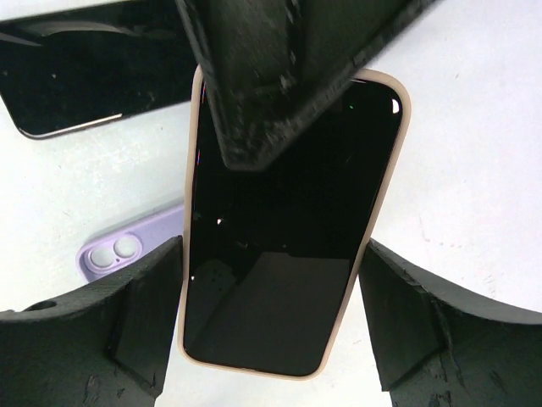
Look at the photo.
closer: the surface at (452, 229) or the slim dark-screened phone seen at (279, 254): The slim dark-screened phone seen at (279, 254).
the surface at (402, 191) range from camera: 319 millimetres.
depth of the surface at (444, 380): 72 millimetres.
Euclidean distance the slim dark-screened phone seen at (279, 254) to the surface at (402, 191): 221 millimetres.
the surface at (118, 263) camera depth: 251 millimetres.
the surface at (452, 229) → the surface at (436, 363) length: 311 millimetres.
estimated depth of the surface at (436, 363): 74 millimetres.
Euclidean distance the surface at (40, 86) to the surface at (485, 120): 386 millimetres.
